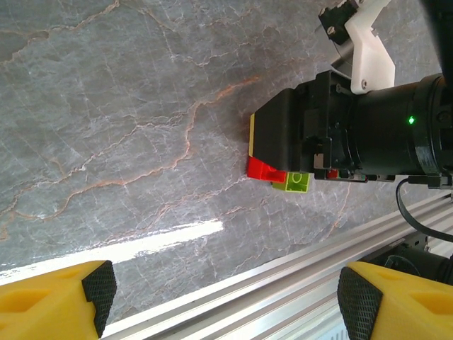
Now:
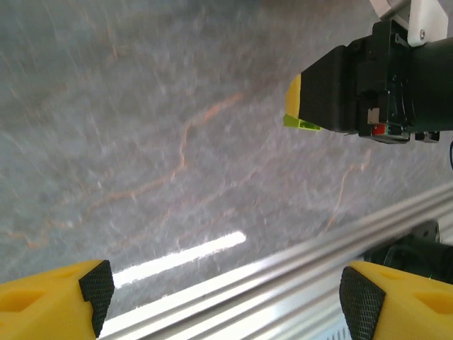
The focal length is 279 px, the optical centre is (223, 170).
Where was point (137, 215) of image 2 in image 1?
[128, 209]
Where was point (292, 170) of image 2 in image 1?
hidden
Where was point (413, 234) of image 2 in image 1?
[406, 242]
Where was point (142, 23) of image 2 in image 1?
out of view
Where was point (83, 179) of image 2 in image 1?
[63, 159]
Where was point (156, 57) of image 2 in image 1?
[167, 13]
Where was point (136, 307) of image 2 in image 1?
[119, 317]
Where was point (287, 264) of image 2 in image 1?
[286, 270]
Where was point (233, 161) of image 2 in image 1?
[243, 153]
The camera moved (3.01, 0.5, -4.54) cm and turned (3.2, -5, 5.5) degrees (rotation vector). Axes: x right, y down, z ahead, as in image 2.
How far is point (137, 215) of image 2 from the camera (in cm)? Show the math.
Same point in image 1: (128, 209)
Lens distortion: small
With the camera's turn undone = (128, 209) rotated by (-3.2, 5, -5.5) degrees = (158, 232)
Disparity in x = 158 - 137 = 21 px
Pixels from centre = 158 - 223 = -65 px
Depth = (focal length * move right - pixels from centre * move ahead) / disparity = (279 * 3.01 - (-65) * (-4.54)) / 21 = (839.79 - 295.1) / 21 = 544.69 / 21 = 25.9 cm
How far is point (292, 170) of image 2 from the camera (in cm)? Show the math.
Same point in image 1: hidden, so can't triangulate
Depth ~ 35.0 cm
